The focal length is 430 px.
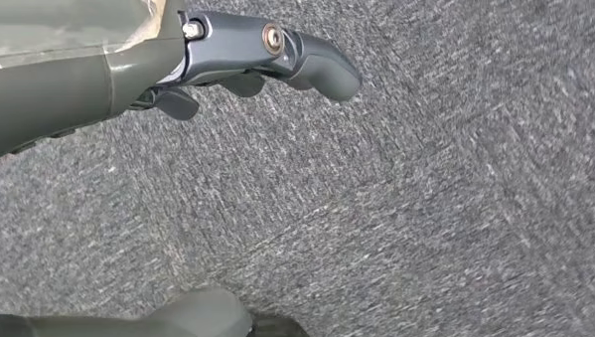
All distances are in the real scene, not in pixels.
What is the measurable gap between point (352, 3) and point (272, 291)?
0.341 metres

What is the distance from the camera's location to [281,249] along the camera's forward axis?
483 mm

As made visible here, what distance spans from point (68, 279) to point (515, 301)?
505 mm

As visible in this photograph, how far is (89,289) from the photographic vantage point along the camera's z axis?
48.3cm

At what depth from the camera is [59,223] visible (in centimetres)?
49.4

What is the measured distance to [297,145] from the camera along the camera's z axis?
49.6cm

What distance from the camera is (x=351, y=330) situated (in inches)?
18.54

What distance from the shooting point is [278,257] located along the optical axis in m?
0.482

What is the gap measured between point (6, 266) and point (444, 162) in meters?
0.535

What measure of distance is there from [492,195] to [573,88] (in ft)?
0.461

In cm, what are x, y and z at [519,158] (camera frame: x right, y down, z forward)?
(23.5, -1.0, 48.7)

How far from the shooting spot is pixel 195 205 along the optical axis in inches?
19.34

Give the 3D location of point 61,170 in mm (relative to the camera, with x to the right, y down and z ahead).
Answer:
(-291, 2, 502)

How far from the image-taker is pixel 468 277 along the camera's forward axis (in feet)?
1.556

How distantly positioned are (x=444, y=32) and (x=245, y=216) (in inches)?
11.88

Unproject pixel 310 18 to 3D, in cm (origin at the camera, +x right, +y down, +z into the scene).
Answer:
(1.3, -17.3, 51.3)

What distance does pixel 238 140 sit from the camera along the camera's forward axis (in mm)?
499

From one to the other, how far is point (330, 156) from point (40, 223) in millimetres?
361
